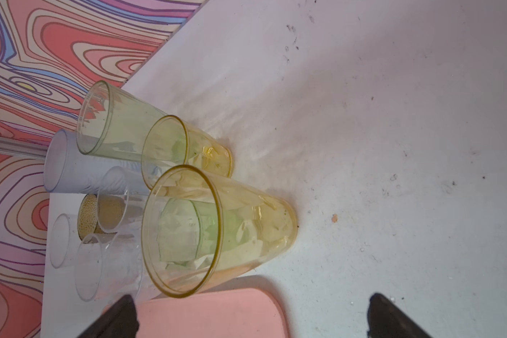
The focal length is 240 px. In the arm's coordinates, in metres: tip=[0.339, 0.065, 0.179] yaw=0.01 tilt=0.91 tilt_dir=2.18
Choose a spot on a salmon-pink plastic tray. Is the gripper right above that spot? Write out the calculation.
Salmon-pink plastic tray: at (215, 337)
Going straight down, the gripper lands at: (350, 264)
Gap right in the picture ~ -0.168 m
Gap up in the picture ~ -0.089 m
Picture right, in the arm's axes = (cos(yaw), sin(yaw)) = (cos(0.01), sin(0.01)) = (1.000, 0.010)
Picture up, in the arm's axes = (-sin(yaw), cos(yaw)) = (-0.010, 1.000)
Move = gap right * picture right + gap up * picture up = -0.168 * (1.000, 0.010) + (-0.089) * (-0.010, 1.000) = (-0.167, -0.091) m
Goal = tip + move = (0.339, 0.065) + (-0.167, -0.091) = (0.172, -0.026) m
Length of the move = sqrt((-0.167)**2 + (-0.091)**2) = 0.190 m
Lined up (within 0.02 m)? 0.190 >= 0.02, so no
